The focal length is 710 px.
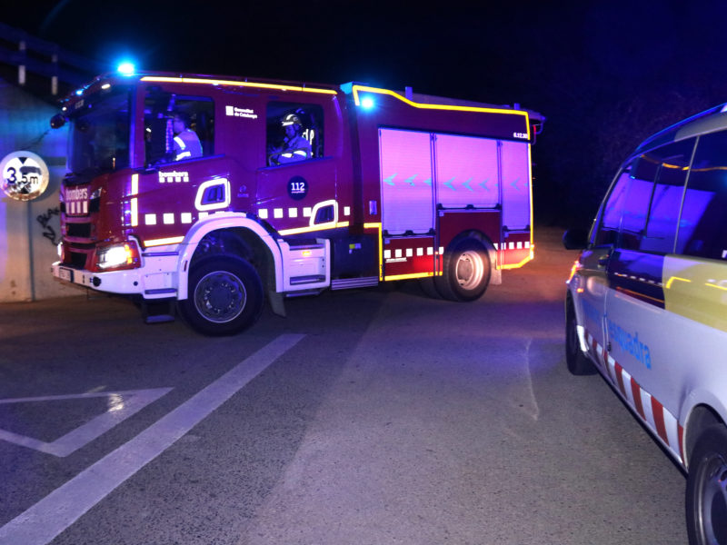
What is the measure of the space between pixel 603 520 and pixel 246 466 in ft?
6.84

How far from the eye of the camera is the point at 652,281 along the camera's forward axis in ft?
11.7

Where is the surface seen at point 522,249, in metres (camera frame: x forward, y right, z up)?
(12.47, 2.79, 0.41)

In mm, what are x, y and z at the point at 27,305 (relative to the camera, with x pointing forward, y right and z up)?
(11820, -5577, -551)

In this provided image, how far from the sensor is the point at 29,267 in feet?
40.2

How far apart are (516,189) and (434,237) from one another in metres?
2.20

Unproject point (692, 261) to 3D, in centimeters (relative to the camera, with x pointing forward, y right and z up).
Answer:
(302, 140, 5)

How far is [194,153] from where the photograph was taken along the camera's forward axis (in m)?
8.39

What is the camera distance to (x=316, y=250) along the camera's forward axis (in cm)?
937

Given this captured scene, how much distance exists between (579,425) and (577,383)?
48.9 inches

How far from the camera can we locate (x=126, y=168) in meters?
7.97

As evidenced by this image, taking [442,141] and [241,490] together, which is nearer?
[241,490]

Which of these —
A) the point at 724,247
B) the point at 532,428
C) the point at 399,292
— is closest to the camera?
the point at 724,247

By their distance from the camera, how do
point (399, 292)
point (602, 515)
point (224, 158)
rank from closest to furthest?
point (602, 515) → point (224, 158) → point (399, 292)

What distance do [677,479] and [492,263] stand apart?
7.82m

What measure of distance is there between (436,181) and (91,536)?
8.52 meters

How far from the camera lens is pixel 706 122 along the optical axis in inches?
127

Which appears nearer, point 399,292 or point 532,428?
point 532,428

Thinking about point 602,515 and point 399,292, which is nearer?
point 602,515

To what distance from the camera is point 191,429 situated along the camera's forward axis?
510cm

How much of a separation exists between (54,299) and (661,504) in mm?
11272

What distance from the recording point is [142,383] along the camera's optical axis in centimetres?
644

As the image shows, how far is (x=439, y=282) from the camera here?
448 inches
